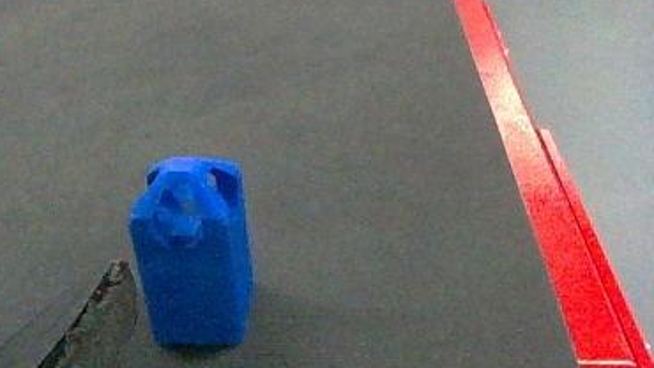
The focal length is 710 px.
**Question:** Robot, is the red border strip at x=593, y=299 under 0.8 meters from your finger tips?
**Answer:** yes

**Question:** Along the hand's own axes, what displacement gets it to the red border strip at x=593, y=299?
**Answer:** 0.119 meters to the right, 0.221 meters down, 0.210 meters forward

